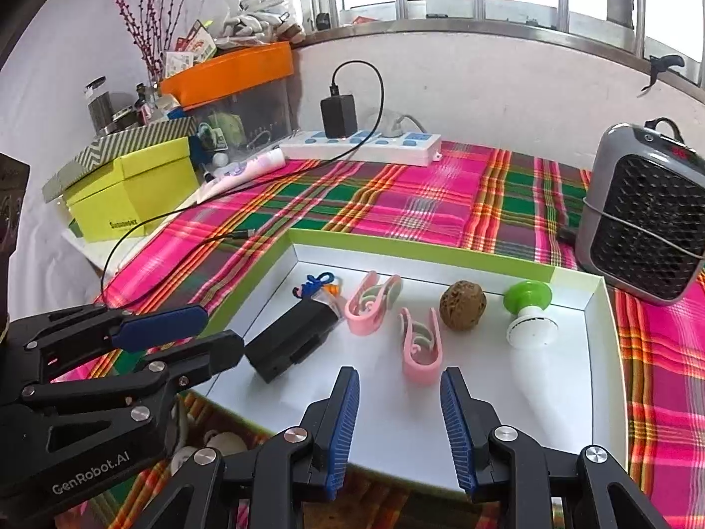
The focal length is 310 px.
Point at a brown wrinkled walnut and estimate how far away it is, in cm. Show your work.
Location: (463, 303)
Edge pixels: (449, 327), (474, 283)
Size in pixels = √((474 − 449)² + (327 − 283)²) = 51 px
Real size ≈ 3.1 cm
Depth = focal length × real size / size in pixels = 310 × 3.1 / 51 = 18.8 cm
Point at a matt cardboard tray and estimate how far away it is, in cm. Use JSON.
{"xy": [563, 395], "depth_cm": 15.8}
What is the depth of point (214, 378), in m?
0.17
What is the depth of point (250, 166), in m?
0.38
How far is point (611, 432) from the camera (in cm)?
11.9
